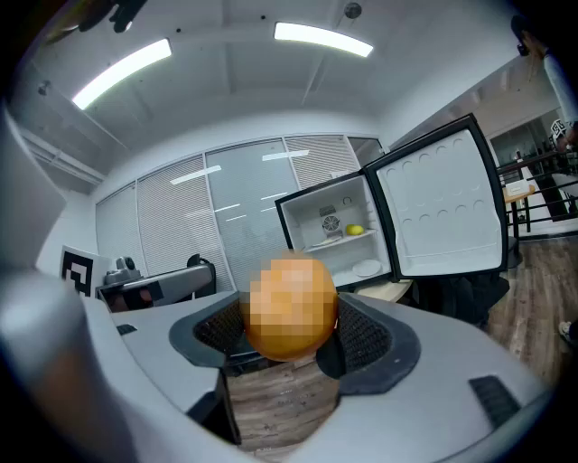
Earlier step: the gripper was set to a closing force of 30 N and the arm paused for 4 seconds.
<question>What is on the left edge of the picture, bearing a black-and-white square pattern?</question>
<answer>It is a white panel with a printed square marker on it.</answer>
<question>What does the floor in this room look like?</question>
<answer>The floor has a brown wood-plank look.</answer>
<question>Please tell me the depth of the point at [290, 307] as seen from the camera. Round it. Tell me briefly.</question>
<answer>Maybe 7 cm.</answer>
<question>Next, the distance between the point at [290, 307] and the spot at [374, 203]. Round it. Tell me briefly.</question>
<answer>The distance is about 54 cm.</answer>
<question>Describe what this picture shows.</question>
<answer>A gripper holds a round orange object in a bright room, with an open white cabinet with a black-edged door behind it and window blinds along the wall.</answer>
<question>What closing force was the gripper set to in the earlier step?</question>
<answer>The gripper was set to a closing force of 30 N.</answer>
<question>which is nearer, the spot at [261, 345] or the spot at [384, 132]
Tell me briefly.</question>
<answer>The nearer one is the spot at [261, 345].</answer>
